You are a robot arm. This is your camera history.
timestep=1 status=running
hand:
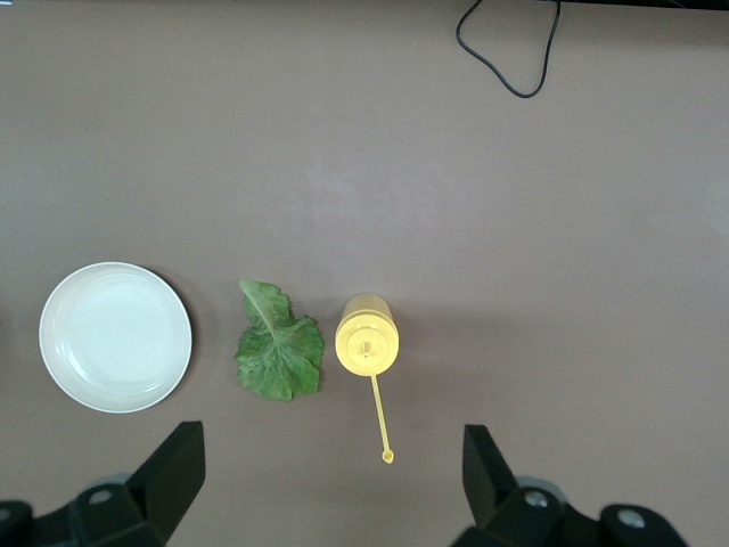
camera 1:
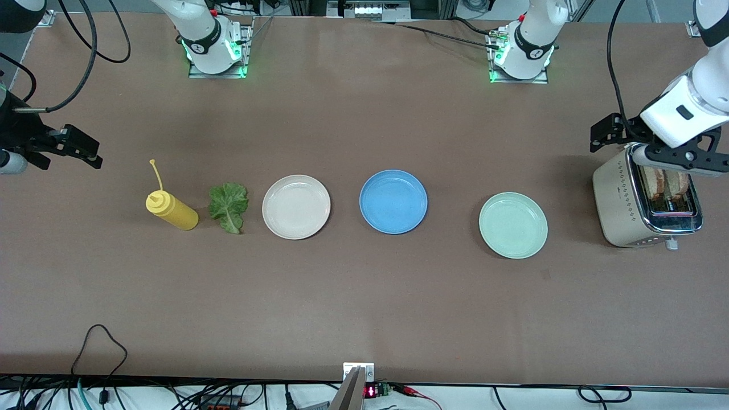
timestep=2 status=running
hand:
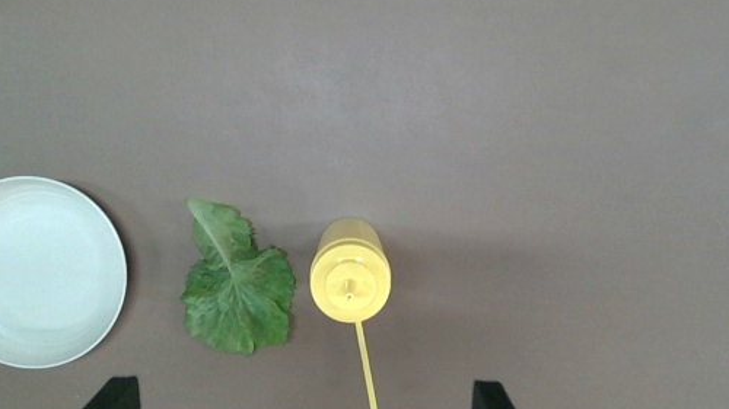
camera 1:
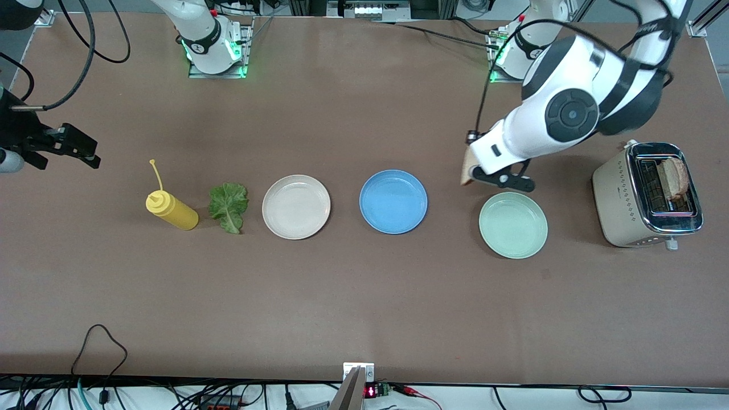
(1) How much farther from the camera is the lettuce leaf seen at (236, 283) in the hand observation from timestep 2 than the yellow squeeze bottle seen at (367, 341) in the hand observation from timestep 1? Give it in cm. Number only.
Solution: 16.3
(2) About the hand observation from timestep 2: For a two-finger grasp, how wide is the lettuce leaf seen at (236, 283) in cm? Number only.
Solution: 11.1
